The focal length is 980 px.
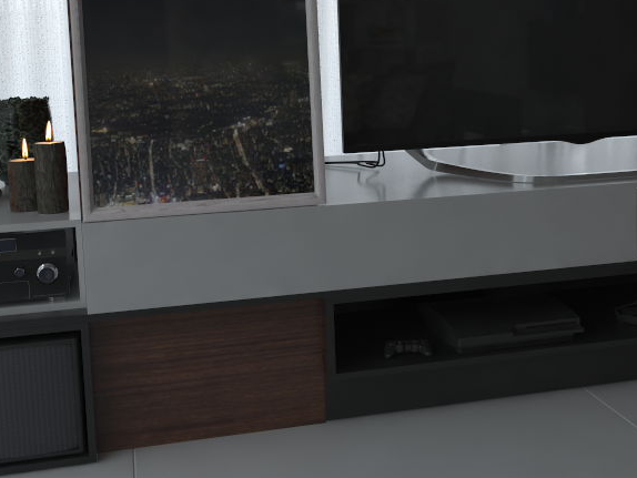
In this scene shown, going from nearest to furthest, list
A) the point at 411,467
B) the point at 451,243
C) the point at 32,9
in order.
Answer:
1. the point at 411,467
2. the point at 451,243
3. the point at 32,9

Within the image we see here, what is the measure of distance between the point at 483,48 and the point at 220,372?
0.97 metres

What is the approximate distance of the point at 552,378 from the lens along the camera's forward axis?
2355mm

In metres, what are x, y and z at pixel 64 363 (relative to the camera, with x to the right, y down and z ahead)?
(-0.51, 0.25, 2.07)

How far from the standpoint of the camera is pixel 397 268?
7.10 feet

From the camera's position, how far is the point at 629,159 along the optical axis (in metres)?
2.64

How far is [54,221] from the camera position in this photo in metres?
2.06

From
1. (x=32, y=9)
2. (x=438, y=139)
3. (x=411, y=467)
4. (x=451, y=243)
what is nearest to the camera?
(x=411, y=467)

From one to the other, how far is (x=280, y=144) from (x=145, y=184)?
0.95 ft

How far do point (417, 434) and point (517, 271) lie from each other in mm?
424

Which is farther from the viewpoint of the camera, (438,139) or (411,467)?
(438,139)

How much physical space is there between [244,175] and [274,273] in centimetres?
22

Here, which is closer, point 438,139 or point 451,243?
point 451,243

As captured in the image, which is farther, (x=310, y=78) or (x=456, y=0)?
(x=456, y=0)

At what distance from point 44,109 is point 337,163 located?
785 mm

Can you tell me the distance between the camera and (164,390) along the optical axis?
2.17 m

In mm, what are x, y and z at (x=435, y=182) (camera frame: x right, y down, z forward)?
(284, -137, 2366)

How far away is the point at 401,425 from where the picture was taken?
2.22 m

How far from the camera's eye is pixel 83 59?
1.98 metres

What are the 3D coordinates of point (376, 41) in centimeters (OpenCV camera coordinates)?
(14, -46, 227)

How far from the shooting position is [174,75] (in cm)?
202

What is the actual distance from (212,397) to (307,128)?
62cm

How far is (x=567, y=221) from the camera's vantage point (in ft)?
7.30
